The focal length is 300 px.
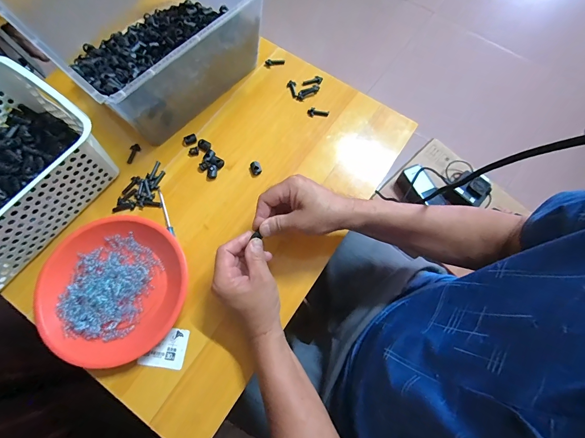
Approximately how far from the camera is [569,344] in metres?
0.208

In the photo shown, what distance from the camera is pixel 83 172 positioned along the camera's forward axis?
16.21 inches

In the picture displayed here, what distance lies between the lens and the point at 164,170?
0.483 m

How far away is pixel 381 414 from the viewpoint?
330 mm

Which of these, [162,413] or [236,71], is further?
[236,71]

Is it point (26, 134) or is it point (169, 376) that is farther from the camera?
point (26, 134)

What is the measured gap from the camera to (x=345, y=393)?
0.415m

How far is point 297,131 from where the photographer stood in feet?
1.694

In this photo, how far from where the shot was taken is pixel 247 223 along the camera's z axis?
0.463 m

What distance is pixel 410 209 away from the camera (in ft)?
1.237

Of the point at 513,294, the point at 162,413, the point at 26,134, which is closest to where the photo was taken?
the point at 513,294

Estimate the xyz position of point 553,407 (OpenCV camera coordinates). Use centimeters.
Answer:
(16.4, 11.9, 19.2)

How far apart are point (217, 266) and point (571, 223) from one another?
13.87 inches

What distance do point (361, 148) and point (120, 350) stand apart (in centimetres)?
46.9

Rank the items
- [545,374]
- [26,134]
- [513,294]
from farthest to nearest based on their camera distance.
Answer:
[26,134]
[513,294]
[545,374]

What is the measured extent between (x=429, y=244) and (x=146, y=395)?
406 mm

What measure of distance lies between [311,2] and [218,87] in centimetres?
141.4

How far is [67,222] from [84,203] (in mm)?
35

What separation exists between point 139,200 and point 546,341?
0.500m

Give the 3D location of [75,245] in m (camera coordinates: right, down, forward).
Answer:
(-0.306, 0.037, 0.425)

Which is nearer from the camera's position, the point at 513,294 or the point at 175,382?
the point at 513,294

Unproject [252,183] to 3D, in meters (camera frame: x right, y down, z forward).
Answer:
(-0.065, -0.057, 0.483)

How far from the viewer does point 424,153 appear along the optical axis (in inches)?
32.59
